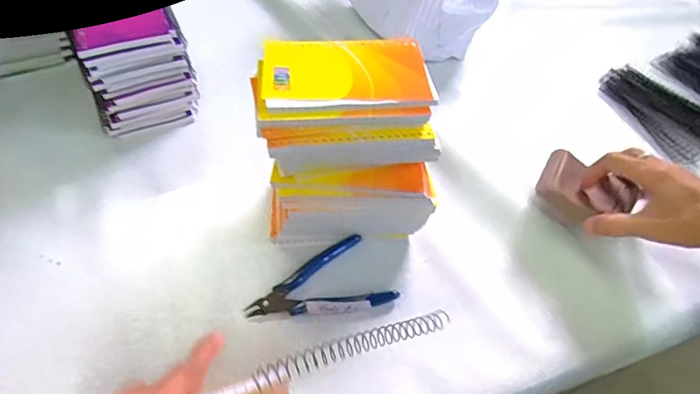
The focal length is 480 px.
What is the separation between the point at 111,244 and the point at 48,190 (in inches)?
3.86

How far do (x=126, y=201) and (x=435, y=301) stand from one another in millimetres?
308

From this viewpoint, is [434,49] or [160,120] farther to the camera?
[434,49]

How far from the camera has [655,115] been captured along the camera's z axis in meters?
0.59

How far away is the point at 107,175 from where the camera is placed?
1.578ft

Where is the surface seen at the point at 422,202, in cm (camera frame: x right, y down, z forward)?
(6.2, 0.5, 40.8)

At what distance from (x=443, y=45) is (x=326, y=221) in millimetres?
322

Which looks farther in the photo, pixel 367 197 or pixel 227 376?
pixel 367 197

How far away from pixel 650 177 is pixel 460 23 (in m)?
0.29

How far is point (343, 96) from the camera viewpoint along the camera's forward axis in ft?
1.18

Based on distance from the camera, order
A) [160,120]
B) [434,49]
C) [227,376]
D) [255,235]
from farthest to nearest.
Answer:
[434,49] > [160,120] > [255,235] > [227,376]

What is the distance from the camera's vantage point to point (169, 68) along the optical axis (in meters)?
0.49

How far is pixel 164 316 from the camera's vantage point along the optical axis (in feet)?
1.29

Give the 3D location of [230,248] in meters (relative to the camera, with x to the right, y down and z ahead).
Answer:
(-0.109, 0.047, 0.435)

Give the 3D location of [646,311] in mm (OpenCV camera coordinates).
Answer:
(263, 101, 423)

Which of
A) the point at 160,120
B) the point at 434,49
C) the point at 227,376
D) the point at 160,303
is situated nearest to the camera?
the point at 227,376

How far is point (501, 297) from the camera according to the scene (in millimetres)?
419

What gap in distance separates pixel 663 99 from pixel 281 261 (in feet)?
1.68

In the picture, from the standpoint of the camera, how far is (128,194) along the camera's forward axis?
468 mm

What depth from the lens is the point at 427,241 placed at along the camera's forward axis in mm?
457

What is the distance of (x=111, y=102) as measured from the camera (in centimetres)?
48.0

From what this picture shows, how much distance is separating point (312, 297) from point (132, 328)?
147 mm

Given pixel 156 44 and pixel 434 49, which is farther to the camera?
pixel 434 49
